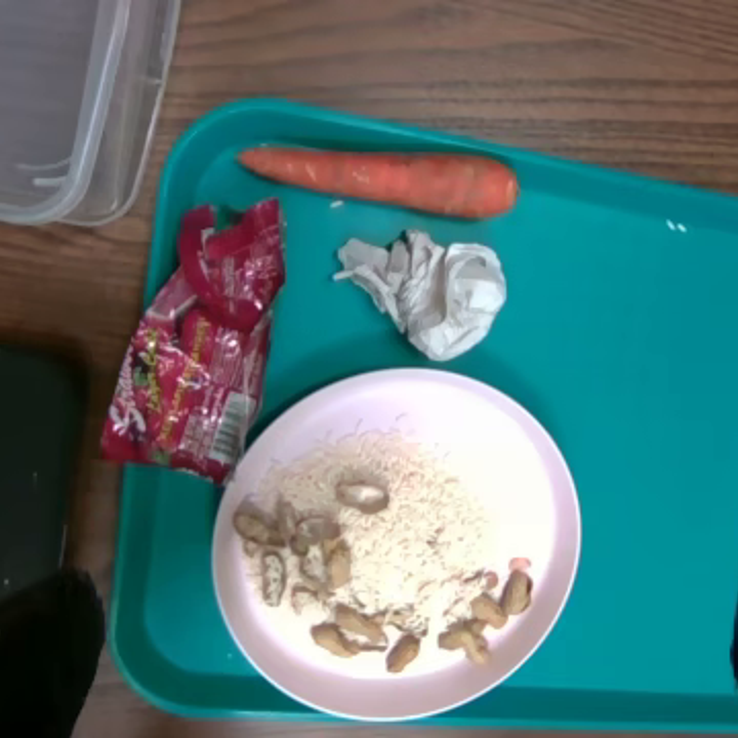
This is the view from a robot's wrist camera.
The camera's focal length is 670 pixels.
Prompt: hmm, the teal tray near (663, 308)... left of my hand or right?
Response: right

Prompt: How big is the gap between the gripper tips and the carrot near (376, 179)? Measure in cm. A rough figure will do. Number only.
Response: 24

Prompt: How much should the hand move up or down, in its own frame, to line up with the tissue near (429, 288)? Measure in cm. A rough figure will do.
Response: down: 3

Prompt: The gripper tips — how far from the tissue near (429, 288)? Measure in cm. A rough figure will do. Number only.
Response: 22

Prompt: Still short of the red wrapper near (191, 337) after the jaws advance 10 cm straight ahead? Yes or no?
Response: Yes.

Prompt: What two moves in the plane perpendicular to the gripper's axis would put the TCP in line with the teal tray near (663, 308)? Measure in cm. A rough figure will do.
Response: right: 13 and down: 6

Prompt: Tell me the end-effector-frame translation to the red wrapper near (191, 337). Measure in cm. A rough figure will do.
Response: left: 10, down: 5 and forward: 20

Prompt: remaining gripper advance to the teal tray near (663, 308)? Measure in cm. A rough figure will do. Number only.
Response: 27

